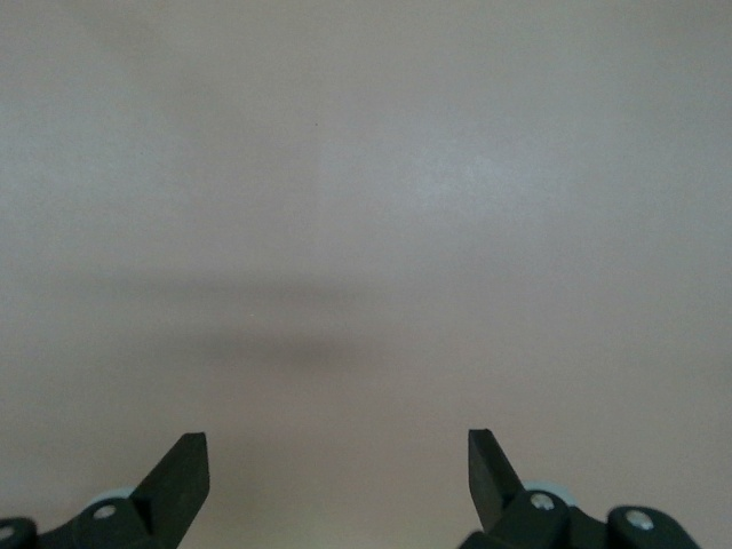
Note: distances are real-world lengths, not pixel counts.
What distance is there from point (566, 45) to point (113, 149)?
0.62 meters

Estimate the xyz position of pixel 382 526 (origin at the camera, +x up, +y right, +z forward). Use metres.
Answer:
(-0.375, 0.021, 0.657)

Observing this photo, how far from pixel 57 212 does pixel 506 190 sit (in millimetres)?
626

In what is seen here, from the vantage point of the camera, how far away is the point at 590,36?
1.857ft

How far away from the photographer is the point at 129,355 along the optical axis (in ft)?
2.09

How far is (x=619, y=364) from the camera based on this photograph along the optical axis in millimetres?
615

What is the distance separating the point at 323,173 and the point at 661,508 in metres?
0.68

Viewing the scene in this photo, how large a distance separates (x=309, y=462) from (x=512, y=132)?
0.55 m

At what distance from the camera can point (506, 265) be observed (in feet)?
1.99

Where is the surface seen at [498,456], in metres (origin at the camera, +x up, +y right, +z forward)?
(-0.053, 0.038, 0.129)

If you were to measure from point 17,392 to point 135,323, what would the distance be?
21.6 cm

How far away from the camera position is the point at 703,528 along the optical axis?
2.092 ft

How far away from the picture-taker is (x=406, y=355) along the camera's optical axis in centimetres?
62.6

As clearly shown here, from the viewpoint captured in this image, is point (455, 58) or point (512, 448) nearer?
point (455, 58)

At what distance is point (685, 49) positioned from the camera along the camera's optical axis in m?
0.56

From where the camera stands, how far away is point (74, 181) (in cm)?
61.5

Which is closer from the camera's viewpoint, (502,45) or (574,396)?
(502,45)

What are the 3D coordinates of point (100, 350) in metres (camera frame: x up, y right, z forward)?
(-0.108, -0.391, 0.639)

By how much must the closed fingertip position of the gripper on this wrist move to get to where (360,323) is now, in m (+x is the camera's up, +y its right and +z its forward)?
(-0.006, 0.000, 0.460)

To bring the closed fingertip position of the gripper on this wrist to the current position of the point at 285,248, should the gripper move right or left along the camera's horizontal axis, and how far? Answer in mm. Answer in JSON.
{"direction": "left", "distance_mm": 105}

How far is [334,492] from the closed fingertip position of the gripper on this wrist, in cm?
55.5

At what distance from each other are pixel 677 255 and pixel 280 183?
547 millimetres

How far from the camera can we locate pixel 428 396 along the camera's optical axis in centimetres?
63.1

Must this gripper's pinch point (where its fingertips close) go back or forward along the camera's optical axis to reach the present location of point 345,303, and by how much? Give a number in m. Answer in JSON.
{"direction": "forward", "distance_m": 0.458}

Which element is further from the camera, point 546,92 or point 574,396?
point 574,396
